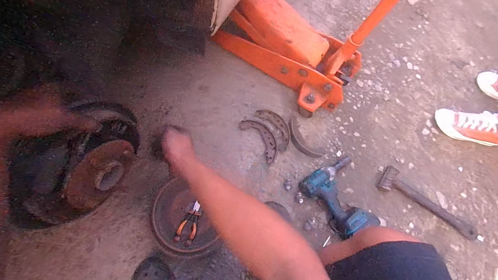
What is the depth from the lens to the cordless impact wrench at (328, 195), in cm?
72.2
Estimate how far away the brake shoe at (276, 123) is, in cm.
80.1
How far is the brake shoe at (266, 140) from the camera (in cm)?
78.4
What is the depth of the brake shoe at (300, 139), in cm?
78.9
